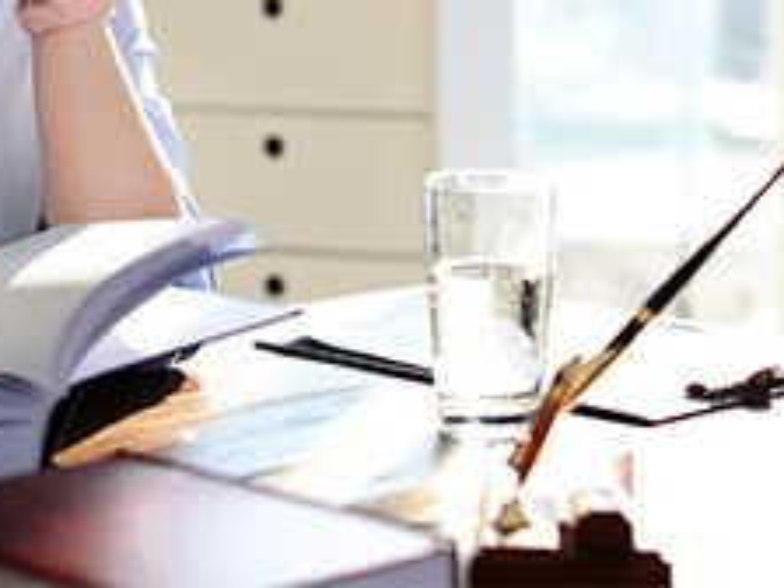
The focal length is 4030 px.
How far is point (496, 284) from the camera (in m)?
1.972
